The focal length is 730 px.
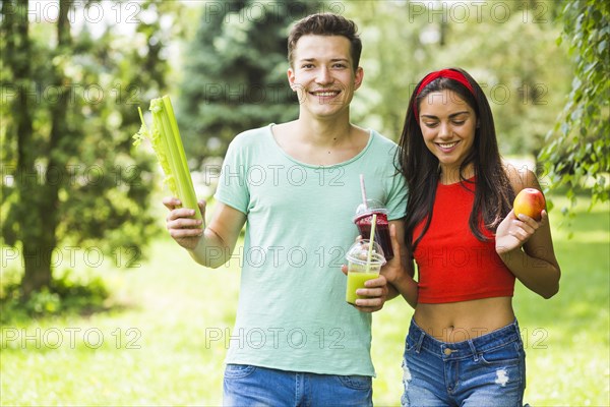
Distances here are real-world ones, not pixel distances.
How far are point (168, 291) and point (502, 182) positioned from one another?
892cm

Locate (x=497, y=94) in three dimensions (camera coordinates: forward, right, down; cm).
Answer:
(2580, 680, -386)

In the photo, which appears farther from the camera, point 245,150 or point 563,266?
point 563,266

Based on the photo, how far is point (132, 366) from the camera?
7.06 m

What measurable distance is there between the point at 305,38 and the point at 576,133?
252 centimetres

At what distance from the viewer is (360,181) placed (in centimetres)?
302

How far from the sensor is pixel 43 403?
5.80 m

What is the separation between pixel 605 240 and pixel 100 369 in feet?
43.4

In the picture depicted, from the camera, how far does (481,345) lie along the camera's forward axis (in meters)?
2.95

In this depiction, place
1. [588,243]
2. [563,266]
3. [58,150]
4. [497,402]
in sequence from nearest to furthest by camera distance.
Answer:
[497,402], [58,150], [563,266], [588,243]

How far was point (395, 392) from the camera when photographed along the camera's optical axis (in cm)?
632

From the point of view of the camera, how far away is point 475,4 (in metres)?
24.6

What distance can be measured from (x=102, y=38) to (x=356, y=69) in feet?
23.3

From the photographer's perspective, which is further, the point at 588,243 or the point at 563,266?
the point at 588,243

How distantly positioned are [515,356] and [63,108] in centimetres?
788

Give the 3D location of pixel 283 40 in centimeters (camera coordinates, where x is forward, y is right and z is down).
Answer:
(1669, -50, -373)

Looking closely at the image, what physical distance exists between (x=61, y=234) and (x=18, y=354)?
112 inches

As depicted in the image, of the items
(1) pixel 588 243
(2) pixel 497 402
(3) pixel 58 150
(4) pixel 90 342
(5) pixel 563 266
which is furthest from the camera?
(1) pixel 588 243

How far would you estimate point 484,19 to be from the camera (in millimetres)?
26219

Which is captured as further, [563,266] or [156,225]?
[563,266]

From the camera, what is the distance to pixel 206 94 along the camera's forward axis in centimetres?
1694

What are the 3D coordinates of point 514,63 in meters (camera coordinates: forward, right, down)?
(24.61, 7.07, -4.71)

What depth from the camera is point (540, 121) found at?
26.0m
